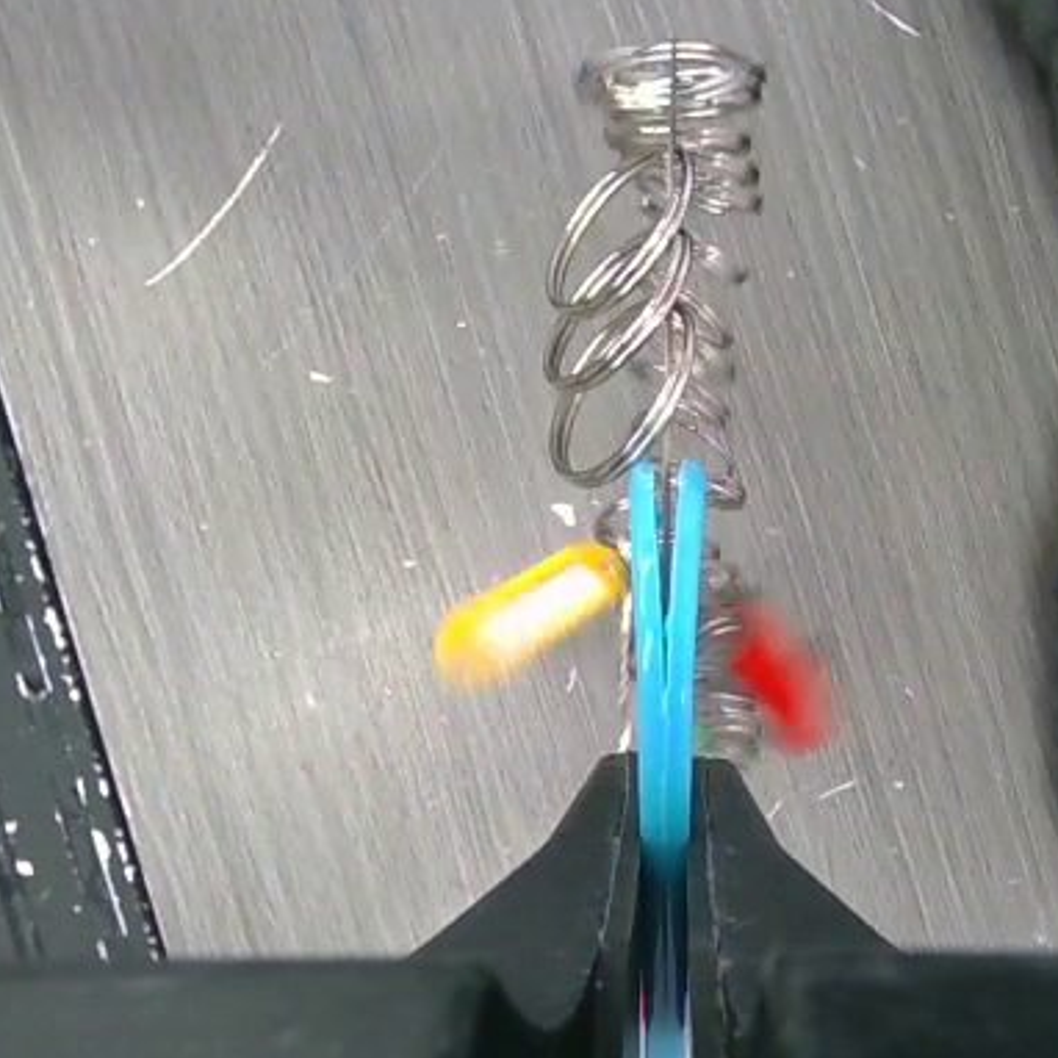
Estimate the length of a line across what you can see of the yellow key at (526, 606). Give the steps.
Actual span ≈ 1.7 cm
Opposite edges: (511, 579), (548, 647)
Span in the image = sqrt((548 - 511)^2 + (647 - 579)^2) = 77 px
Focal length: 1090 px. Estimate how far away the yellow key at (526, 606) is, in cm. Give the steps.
Distance = focal length * actual span / span in the image = 1090 * 1.7 / 77 = 24.1 cm
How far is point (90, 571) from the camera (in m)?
0.41
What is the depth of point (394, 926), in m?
0.42
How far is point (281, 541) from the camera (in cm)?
41.5
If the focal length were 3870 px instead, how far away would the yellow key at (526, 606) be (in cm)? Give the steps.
Distance = focal length * actual span / span in the image = 3870 * 1.7 / 77 = 85.4 cm
